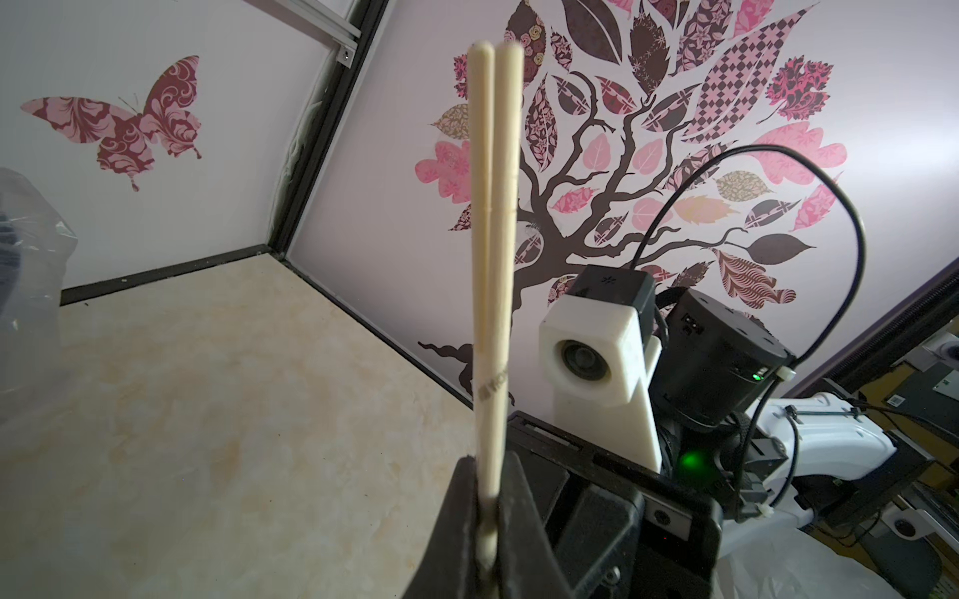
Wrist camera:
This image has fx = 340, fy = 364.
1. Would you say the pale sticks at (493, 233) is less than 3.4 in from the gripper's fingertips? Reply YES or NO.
YES
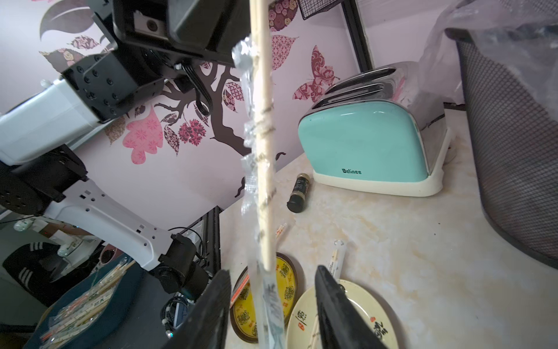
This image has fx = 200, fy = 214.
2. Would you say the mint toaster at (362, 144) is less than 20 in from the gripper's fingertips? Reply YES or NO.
YES
